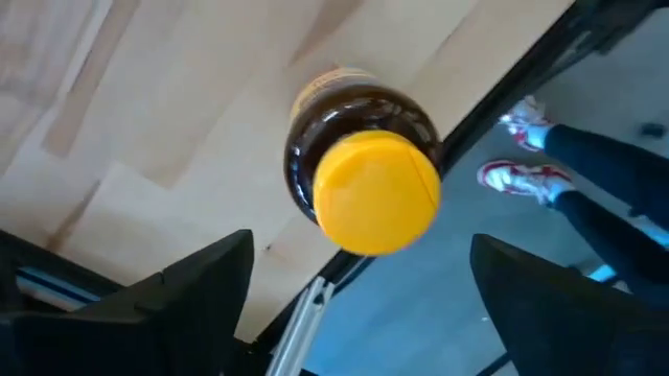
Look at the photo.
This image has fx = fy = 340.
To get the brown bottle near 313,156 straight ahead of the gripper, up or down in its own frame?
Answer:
up
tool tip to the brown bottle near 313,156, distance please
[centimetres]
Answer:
4.9
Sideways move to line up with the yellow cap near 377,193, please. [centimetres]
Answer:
right: 0.5
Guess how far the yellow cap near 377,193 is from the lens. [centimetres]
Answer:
12.1
